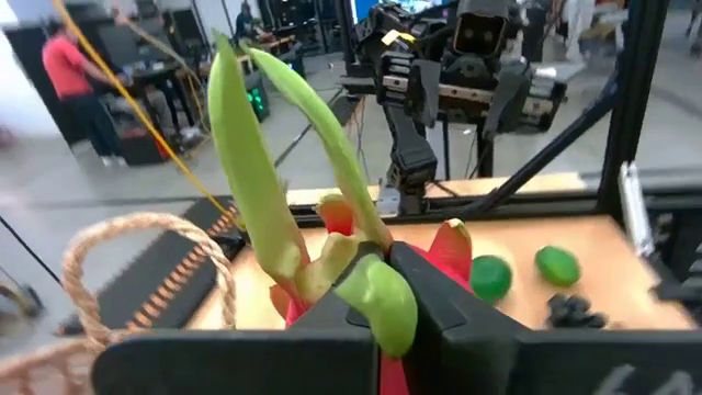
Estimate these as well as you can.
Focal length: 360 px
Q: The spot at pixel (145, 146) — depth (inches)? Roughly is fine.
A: The spot at pixel (145, 146) sits about 156 in away.
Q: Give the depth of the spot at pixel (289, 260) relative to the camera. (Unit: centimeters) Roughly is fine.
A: 12 cm from the camera.
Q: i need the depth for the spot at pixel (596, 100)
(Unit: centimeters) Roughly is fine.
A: About 58 cm from the camera.
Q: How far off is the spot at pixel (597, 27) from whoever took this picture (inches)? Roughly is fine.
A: I'd estimate 139 in.
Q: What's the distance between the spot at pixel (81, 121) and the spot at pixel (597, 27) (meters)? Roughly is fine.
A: It's about 5.58 m.
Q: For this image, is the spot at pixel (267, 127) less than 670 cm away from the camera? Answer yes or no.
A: yes
